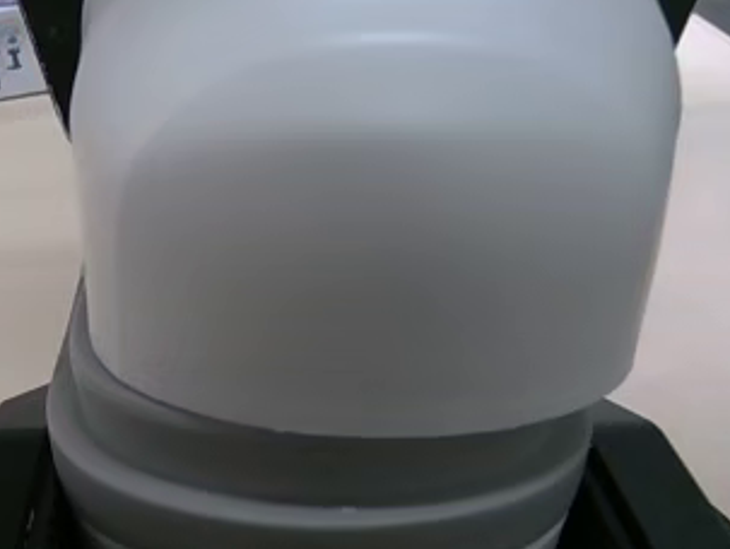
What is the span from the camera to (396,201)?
5.6 centimetres

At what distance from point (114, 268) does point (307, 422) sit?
0.050ft

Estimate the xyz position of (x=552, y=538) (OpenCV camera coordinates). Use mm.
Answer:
(14, 20, 72)

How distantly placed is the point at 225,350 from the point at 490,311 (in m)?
0.016

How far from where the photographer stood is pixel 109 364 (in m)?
0.062

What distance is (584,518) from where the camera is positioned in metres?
0.074

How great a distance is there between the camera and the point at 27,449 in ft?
0.228

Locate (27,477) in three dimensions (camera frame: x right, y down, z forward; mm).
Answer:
(-25, 15, 67)

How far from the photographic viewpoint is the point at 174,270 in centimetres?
5.6

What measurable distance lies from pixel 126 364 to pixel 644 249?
0.034 meters

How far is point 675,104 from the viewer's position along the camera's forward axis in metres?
0.068

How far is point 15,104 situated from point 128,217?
1.098 ft

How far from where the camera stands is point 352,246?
0.056 meters

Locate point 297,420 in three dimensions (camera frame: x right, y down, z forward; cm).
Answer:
(-0.4, 0.9, 5.8)

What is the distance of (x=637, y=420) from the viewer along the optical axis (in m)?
0.081

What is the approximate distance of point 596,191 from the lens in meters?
0.060
